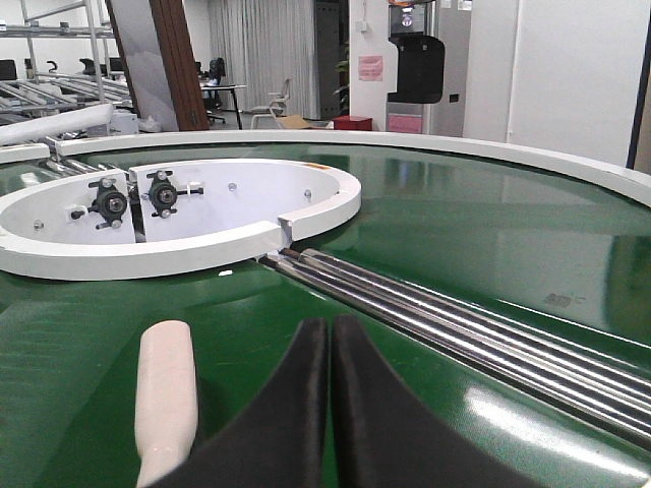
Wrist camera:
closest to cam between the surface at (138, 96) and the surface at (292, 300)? The surface at (292, 300).
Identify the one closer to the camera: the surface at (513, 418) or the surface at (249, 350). The surface at (513, 418).
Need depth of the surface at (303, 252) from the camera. 27.9 inches.
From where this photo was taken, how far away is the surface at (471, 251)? 27.9 inches.
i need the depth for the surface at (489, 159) 53.4 inches.
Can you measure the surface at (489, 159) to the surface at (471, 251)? 28.5 inches.
